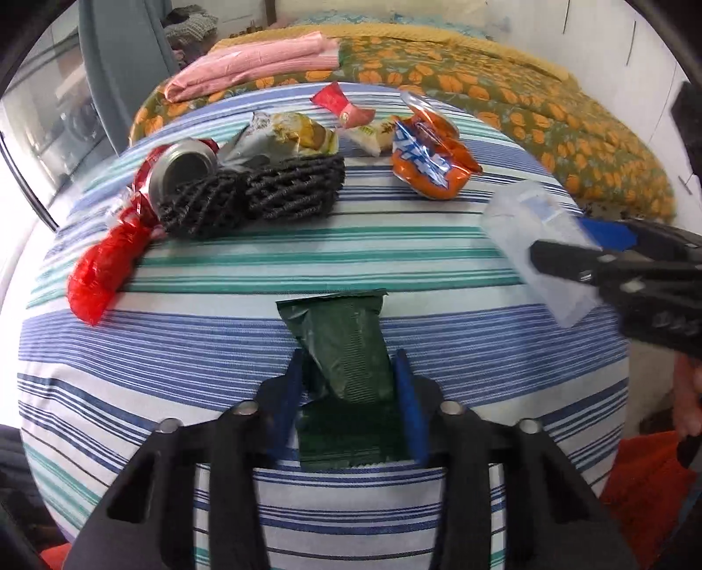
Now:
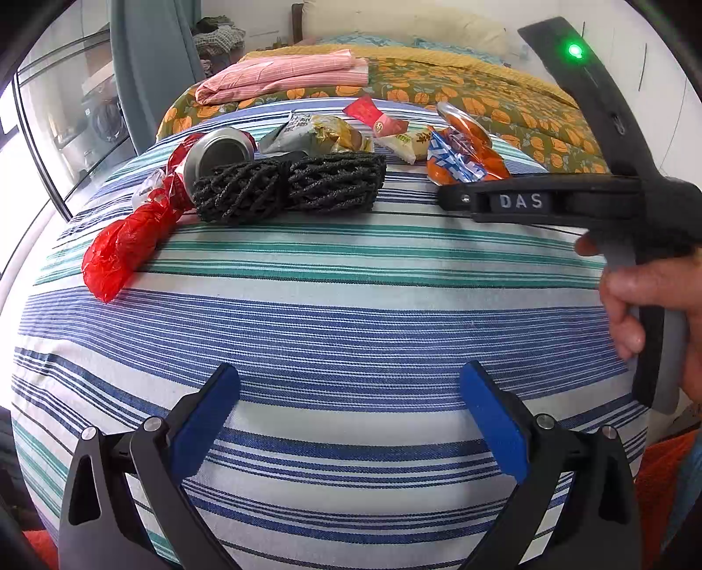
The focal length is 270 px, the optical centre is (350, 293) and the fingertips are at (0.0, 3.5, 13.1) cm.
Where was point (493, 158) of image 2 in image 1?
[460, 149]
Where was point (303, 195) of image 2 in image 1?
[262, 207]
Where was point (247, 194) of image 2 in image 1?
[208, 211]
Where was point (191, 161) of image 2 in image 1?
[155, 180]
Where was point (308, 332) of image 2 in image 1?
[274, 345]
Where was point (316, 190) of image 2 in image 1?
[272, 202]
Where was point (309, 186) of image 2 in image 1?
[266, 199]
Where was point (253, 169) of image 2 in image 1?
[211, 186]
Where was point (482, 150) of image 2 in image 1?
[448, 141]
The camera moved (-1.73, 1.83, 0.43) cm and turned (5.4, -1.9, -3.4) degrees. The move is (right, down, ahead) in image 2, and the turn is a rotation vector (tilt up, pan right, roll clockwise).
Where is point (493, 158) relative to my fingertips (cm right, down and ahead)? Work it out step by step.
In image 1: (460, 149)
Lens distortion: too large to triangulate
Depth by eye ≈ 15.0 cm
Right of the camera ≈ 9.9 cm
Down from the camera ≈ -9.3 cm
Offset = (right, down, depth) - fingertips = (9.9, -9.3, 15.0) - (0.0, 3.5, 13.1) = (9.9, -12.8, 1.9) cm
Is that point where the fingertips would close? no
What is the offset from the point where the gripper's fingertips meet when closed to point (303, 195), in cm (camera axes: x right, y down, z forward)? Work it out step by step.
In image 1: (262, 207)
Lens distortion: small
Corrected for the turn = (262, 207) rotated by (-5.4, 1.9, 3.4) degrees = (278, 230)
Disparity in y = 230 - 195 = 35 px
Pixels from centre = 230 - 293 = -63 px
Depth = (focal length × move down - pixels from centre × move ahead) / disparity = (270 × 1.83 - (-63) × 0.43) / 35 = (494.1 - (-27.09)) / 35 = 521.19 / 35 = 14.9 cm
Right of the camera ≈ -2.7 cm
Down from the camera ≈ -5.8 cm
Offset = (right, down, depth) - fingertips = (-2.7, -5.8, 14.9) - (0.0, 3.5, 13.1) = (-2.7, -9.3, 1.8) cm
Is that point where the fingertips would close? no
